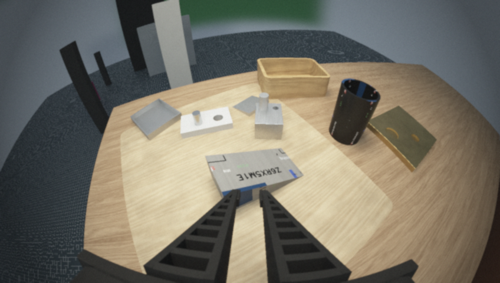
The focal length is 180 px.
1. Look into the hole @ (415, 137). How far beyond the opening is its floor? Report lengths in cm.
0.6
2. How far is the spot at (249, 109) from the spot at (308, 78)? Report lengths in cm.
16.1
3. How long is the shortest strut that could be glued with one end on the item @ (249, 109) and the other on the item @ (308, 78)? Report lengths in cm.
1.2
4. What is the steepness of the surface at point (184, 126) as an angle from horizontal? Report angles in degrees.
0
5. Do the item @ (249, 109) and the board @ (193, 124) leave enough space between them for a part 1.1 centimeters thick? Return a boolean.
true
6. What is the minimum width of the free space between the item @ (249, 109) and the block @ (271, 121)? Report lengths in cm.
1.2
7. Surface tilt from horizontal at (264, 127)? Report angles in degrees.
90
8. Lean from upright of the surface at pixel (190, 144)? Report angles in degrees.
90
